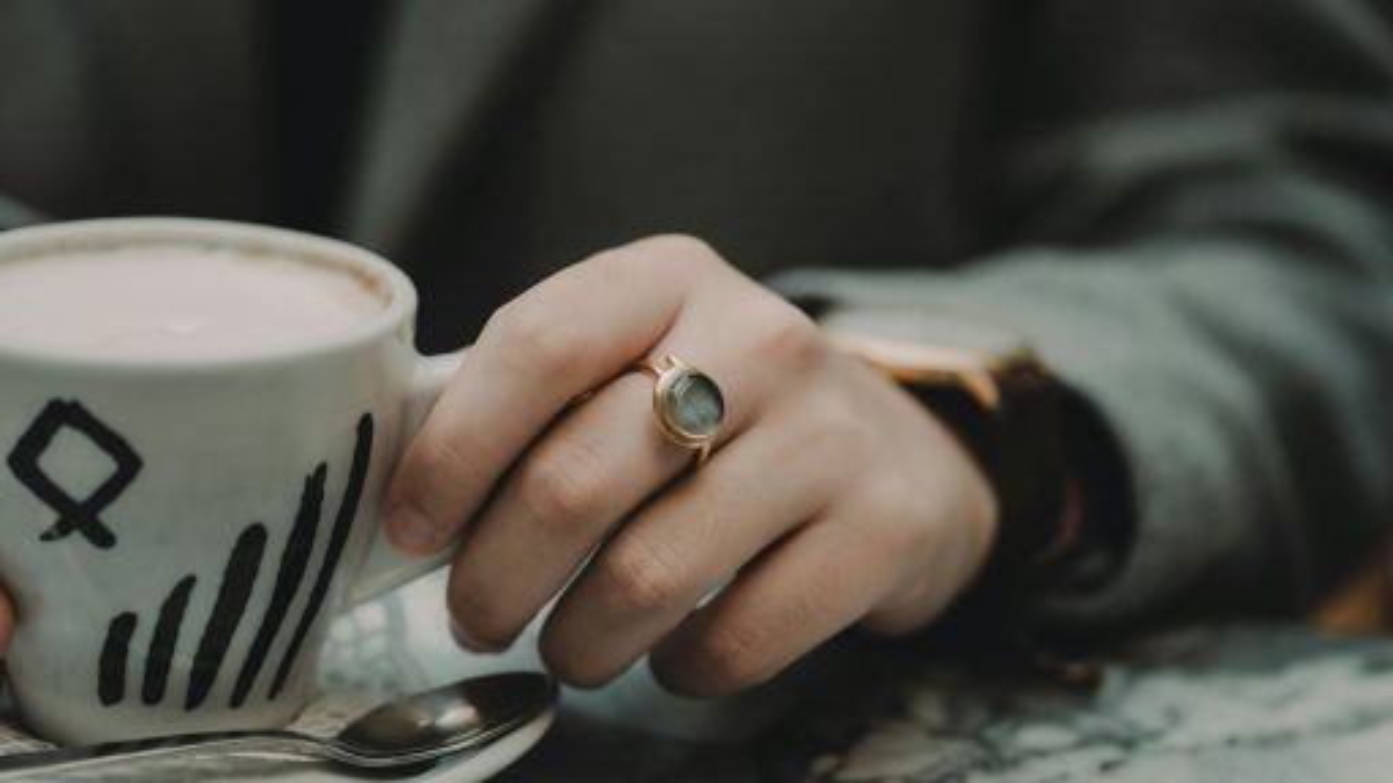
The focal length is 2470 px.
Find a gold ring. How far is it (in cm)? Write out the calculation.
Pixel: (684, 403)
Edges: (659, 360), (708, 458)
Size in pixels = √((708 - 659)² + (458 - 360)²) = 110 px
Actual size ≈ 1.9 cm
Depth = focal length · actual size / size in pixels = 2470 · 1.9 / 110 = 42.7 cm
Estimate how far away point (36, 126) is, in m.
0.71
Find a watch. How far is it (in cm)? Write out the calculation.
Pixel: (1008, 441)
Edges: (904, 308), (1105, 575)
Size in pixels = √((1105 - 904)² + (575 - 308)²) = 334 px
Actual size ≈ 7.2 cm
Depth = focal length · actual size / size in pixels = 2470 · 7.2 / 334 = 53.2 cm
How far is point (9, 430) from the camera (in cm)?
38.7
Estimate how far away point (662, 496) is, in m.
0.43
